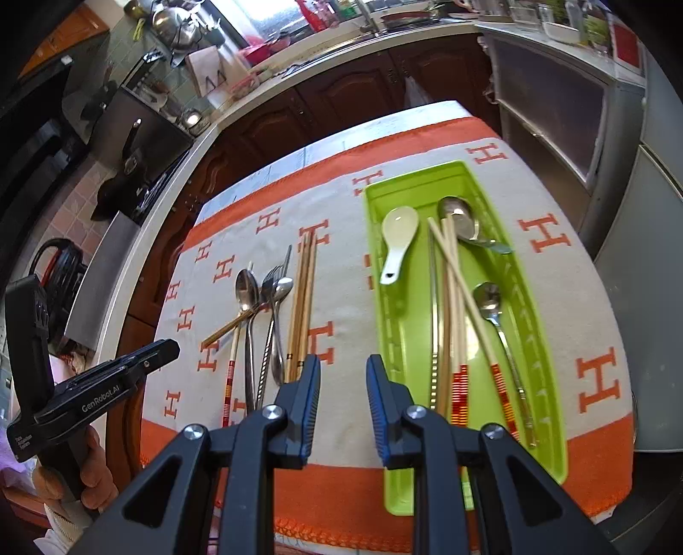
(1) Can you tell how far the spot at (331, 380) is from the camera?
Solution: Roughly 23.4 cm from the viewpoint.
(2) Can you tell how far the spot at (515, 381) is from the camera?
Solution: Roughly 15.7 cm from the viewpoint.
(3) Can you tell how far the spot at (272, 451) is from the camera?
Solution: Roughly 6.7 cm from the viewpoint.
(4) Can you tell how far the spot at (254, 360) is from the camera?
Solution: Roughly 28.5 cm from the viewpoint.
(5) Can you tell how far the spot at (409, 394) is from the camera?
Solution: Roughly 9.2 cm from the viewpoint.
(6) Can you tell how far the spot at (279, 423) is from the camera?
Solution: Roughly 7.6 cm from the viewpoint.
